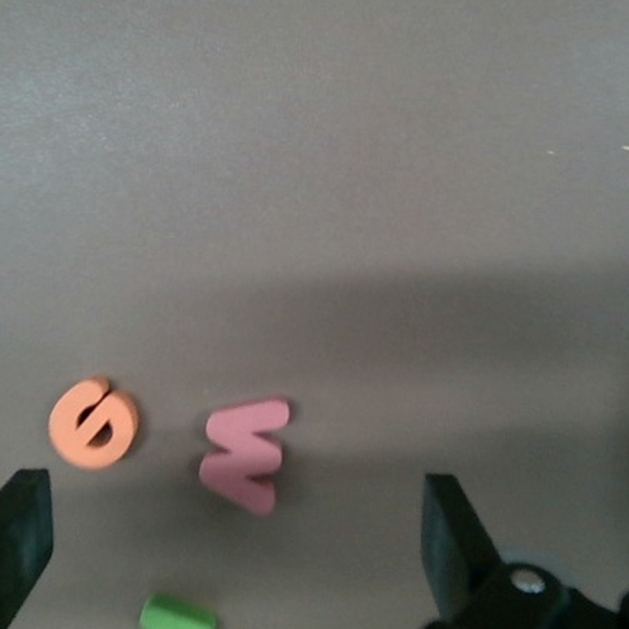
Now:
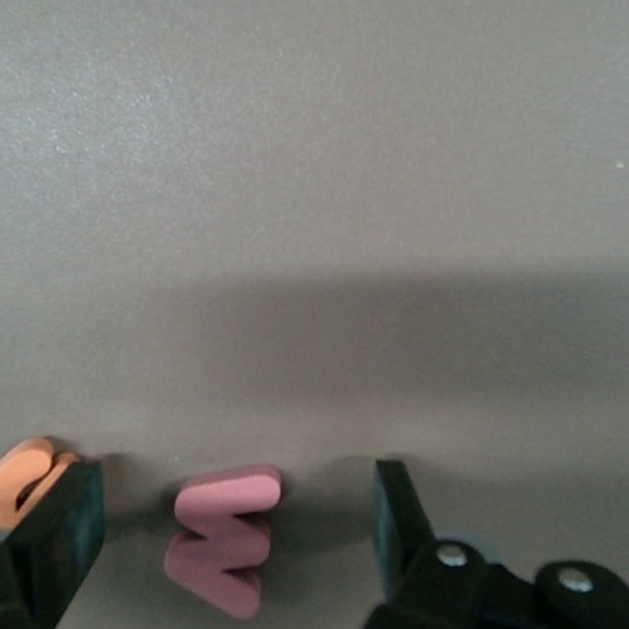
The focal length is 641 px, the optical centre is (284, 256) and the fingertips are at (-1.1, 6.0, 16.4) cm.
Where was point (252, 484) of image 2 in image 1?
[267, 409]
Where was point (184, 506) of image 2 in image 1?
[213, 427]
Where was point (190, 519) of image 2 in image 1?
[218, 438]
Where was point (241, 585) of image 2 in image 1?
[261, 488]
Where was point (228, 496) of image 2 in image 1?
[248, 418]
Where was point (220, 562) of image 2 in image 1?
[243, 470]
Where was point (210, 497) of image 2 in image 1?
[234, 420]
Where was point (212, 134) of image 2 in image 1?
[229, 133]
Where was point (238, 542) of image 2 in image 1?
[257, 455]
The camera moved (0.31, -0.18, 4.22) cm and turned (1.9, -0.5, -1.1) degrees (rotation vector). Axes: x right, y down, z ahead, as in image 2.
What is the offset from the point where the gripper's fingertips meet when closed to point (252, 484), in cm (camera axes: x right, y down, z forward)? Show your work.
In image 1: (267, 409)
Lens distortion: small
Corrected for the turn = (267, 409) rotated by (-1.9, 0.5, 1.1) degrees = (269, 431)
Shift in y = 431 - 484 = -53 px
Pixels from centre = 431 - 256 = 175 px
Depth = (focal length * move down - pixels from centre * move ahead) / shift = (641 * (-0.18) - 175 * 4.22) / (-53) = (-115.38 - 738.5) / (-53) = -853.88 / (-53) = 16.1 cm
Right of the camera = (x - centre x) * depth / focal length = (252 - 284) * 16.1 / 641 = -0.8 cm
Down from the camera = (y - centre y) * depth / focal length = (484 - 256) * 16.1 / 641 = 5.7 cm
From the fingertips = (right, down, depth) - fingertips = (-0.8, 5.7, 16.1) - (-1.1, 6.0, 16.4) = (0.3, -0.3, -0.3) cm
Is that point where the fingertips would close? yes
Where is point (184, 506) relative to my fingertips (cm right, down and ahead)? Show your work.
In image 1: (213, 427)
Lens distortion: small
Corrected for the turn = (213, 427) rotated by (-1.9, 0.5, 1.1) degrees = (215, 448)
Shift in y = 448 - 506 = -58 px
Pixels from centre = 448 - 256 = 192 px
Depth = (focal length * move down - pixels from centre * move ahead) / shift = (641 * (-0.18) - 192 * 4.22) / (-58) = (-115.38 - 810.24) / (-58) = -925.62 / (-58) = 16.0 cm
Right of the camera = (x - centre x) * depth / focal length = (184 - 284) * 16.0 / 641 = -2.5 cm
Down from the camera = (y - centre y) * depth / focal length = (506 - 256) * 16.0 / 641 = 6.2 cm
From the fingertips = (right, down, depth) - fingertips = (-2.5, 6.2, 16.0) - (-1.1, 6.0, 16.4) = (-1.4, 0.2, -0.4) cm
Is that point where the fingertips would close? yes
